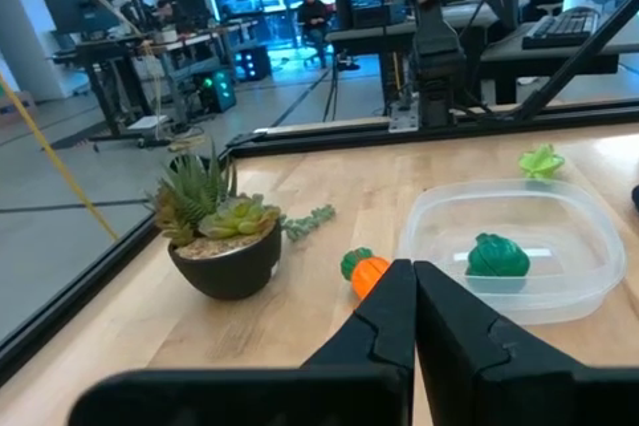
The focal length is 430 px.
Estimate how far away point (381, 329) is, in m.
0.070
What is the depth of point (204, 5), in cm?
451.6
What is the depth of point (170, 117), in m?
4.416
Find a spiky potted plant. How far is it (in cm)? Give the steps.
Pixel: (222, 226)
Edges: (153, 196), (278, 255)
Apparent span = √((278 − 153)² + (255 − 196)²) = 138 px
Physical span ≈ 12.5 cm
Distance from the camera = focal length × physical span ÷ apparent span = 430 × 12.5 ÷ 138 = 38.9 cm
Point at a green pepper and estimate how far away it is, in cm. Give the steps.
Pixel: (499, 259)
Edges: (470, 254), (527, 256)
Apparent span = √((527 − 470)² + (256 − 254)²) = 57 px
Physical span ≈ 4.3 cm
Distance from the camera = focal length × physical span ÷ apparent span = 430 × 4.3 ÷ 57 = 32.4 cm
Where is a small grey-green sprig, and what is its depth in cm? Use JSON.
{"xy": [301, 226], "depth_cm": 49.4}
